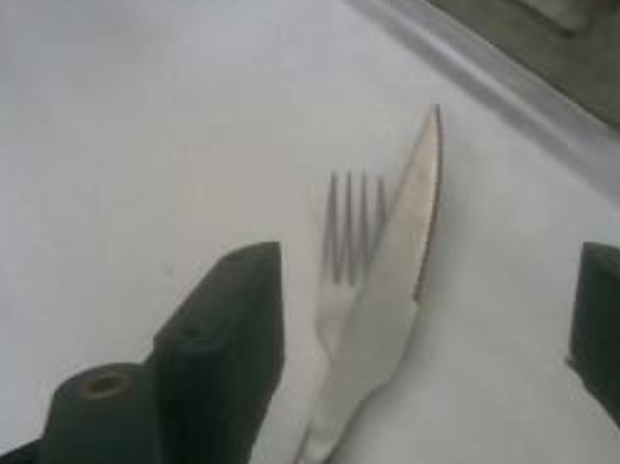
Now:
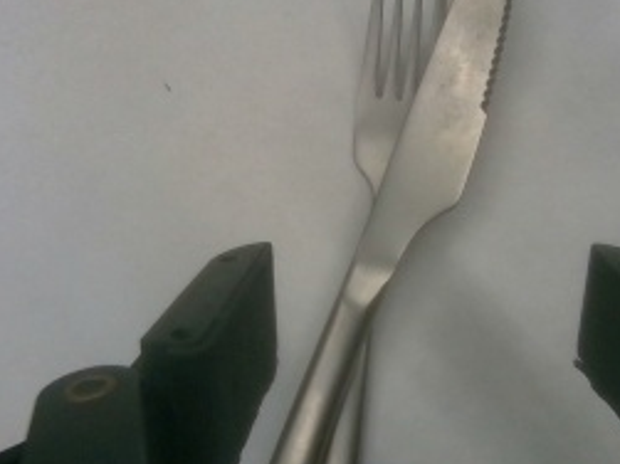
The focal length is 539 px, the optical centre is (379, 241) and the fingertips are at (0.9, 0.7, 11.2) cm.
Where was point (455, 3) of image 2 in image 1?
[392, 214]
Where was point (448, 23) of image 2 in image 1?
[386, 230]
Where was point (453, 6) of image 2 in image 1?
[390, 216]
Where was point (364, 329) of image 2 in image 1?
out of view
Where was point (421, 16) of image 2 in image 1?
[366, 223]
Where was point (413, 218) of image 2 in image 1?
[357, 393]
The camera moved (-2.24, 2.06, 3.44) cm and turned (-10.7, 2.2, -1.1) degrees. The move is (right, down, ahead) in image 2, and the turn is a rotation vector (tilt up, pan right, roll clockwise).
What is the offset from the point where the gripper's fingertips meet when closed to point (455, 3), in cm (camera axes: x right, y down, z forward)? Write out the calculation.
Same point in image 1: (392, 214)
Lens distortion: small
Without the rotation = (392, 214) rotated by (10.7, -2.2, 1.1) degrees = (373, 111)
Shift in y = 111 - 3 = 108 px
Pixels from centre = 111 - 241 = -130 px
Depth = (focal length × move down - pixels from centre × move ahead) / shift = (539 × 2.06 - (-130) × 3.44) / 108 = (1110.34 - (-447.2)) / 108 = 1557.54 / 108 = 14.4 cm
Right of the camera = (x - centre x) × depth / focal length = (455 - 379) × 14.4 / 539 = 2.0 cm
Down from the camera = (y - centre y) × depth / focal length = (3 - 241) × 14.4 / 539 = -6.4 cm
Offset = (right, down, depth) - fingertips = (2.0, -6.4, 14.4) - (0.9, 0.7, 11.2) = (1.1, -7.1, 3.2) cm
Would the fingertips close on that exact spot? no
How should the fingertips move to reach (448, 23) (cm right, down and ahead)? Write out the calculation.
Same point in image 1: (386, 230)
Lens distortion: small
Without the rotation = (386, 230) rotated by (10.7, -2.2, 1.1) degrees = (366, 128)
Shift in y = 128 - 23 = 105 px
Pixels from centre = 128 - 241 = -113 px
Depth = (focal length × move down - pixels from centre × move ahead) / shift = (539 × 2.06 - (-113) × 3.44) / 105 = (1110.34 - (-388.72)) / 105 = 1499.06 / 105 = 14.3 cm
Right of the camera = (x - centre x) × depth / focal length = (448 - 379) × 14.3 / 539 = 1.8 cm
Down from the camera = (y - centre y) × depth / focal length = (23 - 241) × 14.3 / 539 = -5.8 cm
Offset = (right, down, depth) - fingertips = (1.8, -5.8, 14.3) - (0.9, 0.7, 11.2) = (0.9, -6.5, 3.1) cm
Would the fingertips close on that exact spot? no
